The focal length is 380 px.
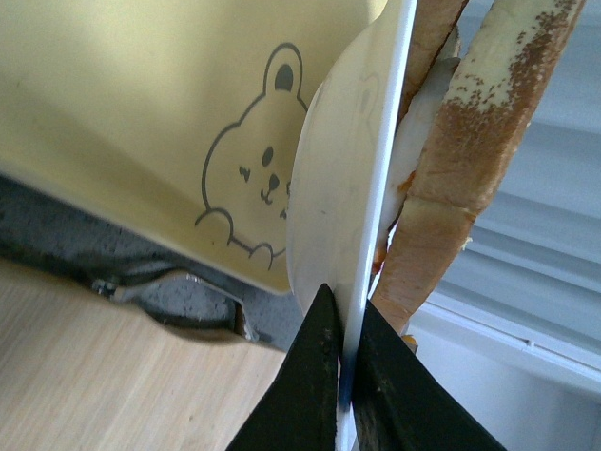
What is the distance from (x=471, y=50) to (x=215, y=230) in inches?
4.19

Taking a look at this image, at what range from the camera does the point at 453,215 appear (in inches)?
4.05

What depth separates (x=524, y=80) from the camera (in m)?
0.090

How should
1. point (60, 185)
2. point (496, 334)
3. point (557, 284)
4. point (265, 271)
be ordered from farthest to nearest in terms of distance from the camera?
point (496, 334)
point (557, 284)
point (265, 271)
point (60, 185)

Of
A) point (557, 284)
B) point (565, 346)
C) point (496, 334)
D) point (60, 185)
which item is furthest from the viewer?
point (496, 334)

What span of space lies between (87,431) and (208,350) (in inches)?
2.22

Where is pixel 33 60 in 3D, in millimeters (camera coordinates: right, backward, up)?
(-54, -77, 33)

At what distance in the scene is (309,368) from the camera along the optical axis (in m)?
0.068

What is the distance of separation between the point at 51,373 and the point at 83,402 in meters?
0.018

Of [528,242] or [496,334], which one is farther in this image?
[496,334]

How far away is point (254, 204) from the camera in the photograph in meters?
0.175

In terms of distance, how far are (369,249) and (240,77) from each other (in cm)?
9.5

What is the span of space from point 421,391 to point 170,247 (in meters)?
0.086

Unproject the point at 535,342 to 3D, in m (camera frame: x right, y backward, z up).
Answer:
(0.586, -0.932, -0.290)

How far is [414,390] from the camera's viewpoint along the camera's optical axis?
2.54 inches

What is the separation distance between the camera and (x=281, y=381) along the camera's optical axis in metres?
0.067

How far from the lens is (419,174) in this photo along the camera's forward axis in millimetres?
107

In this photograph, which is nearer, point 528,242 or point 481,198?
point 481,198

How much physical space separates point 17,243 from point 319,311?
7.0 cm

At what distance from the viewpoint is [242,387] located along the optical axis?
8.02 inches

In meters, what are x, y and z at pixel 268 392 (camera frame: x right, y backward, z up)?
(-0.005, -0.065, -0.029)

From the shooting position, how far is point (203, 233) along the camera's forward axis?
145mm

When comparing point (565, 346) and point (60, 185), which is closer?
point (60, 185)
